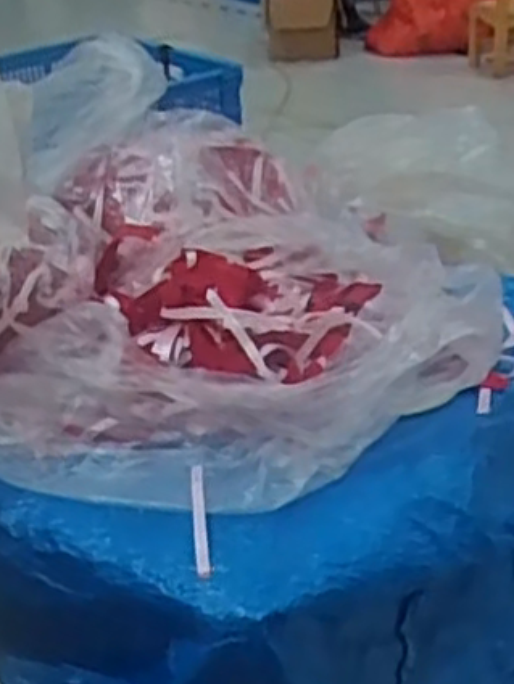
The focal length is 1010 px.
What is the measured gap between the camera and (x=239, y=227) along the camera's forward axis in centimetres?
108.8

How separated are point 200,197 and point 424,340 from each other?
39.8 centimetres

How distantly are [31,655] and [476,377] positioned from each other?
470 millimetres

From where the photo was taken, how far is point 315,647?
0.79 m

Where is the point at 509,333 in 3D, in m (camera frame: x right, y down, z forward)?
(0.260, -0.007, 1.056)

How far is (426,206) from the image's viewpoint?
188.3 centimetres

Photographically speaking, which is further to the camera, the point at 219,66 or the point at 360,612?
the point at 219,66

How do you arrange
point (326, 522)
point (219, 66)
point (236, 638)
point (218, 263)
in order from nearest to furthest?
point (236, 638)
point (326, 522)
point (218, 263)
point (219, 66)

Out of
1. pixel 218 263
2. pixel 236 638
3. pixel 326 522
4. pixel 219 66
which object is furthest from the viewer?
pixel 219 66

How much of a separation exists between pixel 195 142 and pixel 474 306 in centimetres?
42.8

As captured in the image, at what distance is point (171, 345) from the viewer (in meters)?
0.95

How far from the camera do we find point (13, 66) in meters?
2.20

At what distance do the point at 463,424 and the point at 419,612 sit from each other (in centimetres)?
18.4

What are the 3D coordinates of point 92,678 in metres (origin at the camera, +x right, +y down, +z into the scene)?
(-0.142, 0.291, 0.851)

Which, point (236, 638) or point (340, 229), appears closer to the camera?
point (236, 638)

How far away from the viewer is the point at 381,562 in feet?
2.55

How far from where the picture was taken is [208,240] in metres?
1.09

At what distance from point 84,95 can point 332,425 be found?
1.986 feet

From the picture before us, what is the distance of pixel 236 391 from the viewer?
0.90 meters

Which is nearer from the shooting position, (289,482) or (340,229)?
(289,482)

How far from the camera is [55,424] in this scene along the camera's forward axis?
928 mm

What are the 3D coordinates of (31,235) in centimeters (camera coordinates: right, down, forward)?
(-22.5, -10.5, 101.5)

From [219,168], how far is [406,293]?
0.992ft
